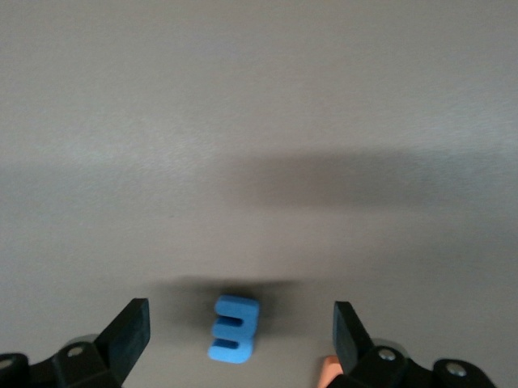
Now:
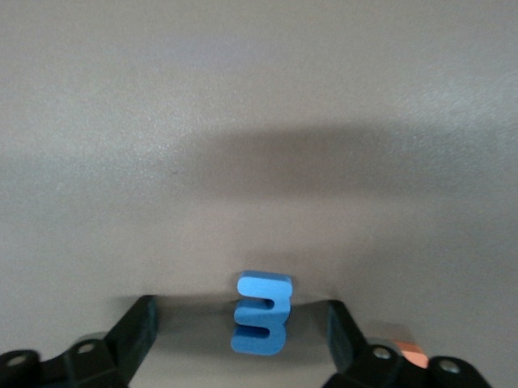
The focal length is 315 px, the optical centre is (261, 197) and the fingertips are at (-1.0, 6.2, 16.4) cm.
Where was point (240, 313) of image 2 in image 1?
[217, 328]
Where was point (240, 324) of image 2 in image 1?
[216, 337]
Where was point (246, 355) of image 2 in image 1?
[221, 361]
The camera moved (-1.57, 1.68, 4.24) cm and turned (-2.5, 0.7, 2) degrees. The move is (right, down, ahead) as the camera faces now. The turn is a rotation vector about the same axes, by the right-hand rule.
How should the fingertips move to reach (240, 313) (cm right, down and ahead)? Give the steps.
Match in image 1: (217, 328)
Lens distortion: small
Without the rotation = (217, 328) rotated by (2.5, -0.7, -2) degrees = (218, 314)
Disparity in x = 218 - 240 = -22 px
Pixels from centre = 218 - 261 = -43 px
Depth = (focal length * move right - pixels from centre * move ahead) / disparity = (315 * (-1.57) - (-43) * 4.24) / (-22) = (-494.55 - (-182.32)) / (-22) = -312.23 / (-22) = 14.2 cm
Right of the camera = (x - centre x) * depth / focal length = (240 - 261) * 14.2 / 315 = -0.9 cm
Down from the camera = (y - centre y) * depth / focal length = (313 - 197) * 14.2 / 315 = 5.2 cm
Offset = (right, down, depth) - fingertips = (-0.9, 5.2, 14.2) - (-1.0, 6.2, 16.4) = (0.1, -1.0, -2.2) cm
Would closing now pinch that exact spot? maybe
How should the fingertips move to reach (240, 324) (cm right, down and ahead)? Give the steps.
Match in image 1: (216, 337)
Lens distortion: small
Without the rotation = (216, 337) rotated by (2.5, -0.7, -2) degrees = (218, 323)
Disparity in x = 218 - 240 = -22 px
Pixels from centre = 218 - 261 = -43 px
Depth = (focal length * move right - pixels from centre * move ahead) / disparity = (315 * (-1.57) - (-43) * 4.24) / (-22) = (-494.55 - (-182.32)) / (-22) = -312.23 / (-22) = 14.2 cm
Right of the camera = (x - centre x) * depth / focal length = (240 - 261) * 14.2 / 315 = -0.9 cm
Down from the camera = (y - centre y) * depth / focal length = (324 - 197) * 14.2 / 315 = 5.7 cm
Offset = (right, down, depth) - fingertips = (-0.9, 5.7, 14.2) - (-1.0, 6.2, 16.4) = (0.1, -0.5, -2.2) cm
Would closing now pinch that exact spot? yes
